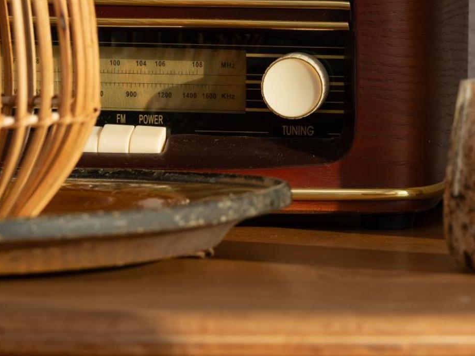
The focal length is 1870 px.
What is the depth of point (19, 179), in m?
0.772
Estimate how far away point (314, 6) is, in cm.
88.5
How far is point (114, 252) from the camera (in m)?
0.758
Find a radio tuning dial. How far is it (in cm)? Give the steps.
Position in the image: (294, 85)
Edges: (267, 104), (323, 66)
Span in the image = sqrt((323 - 267)^2 + (104 - 66)^2) = 68 px
True span ≈ 3.2 cm
Distance = focal length * true span / span in the image = 1870 * 3.2 / 68 = 88.0 cm
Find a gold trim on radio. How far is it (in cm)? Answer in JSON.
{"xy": [181, 21], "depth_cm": 89.1}
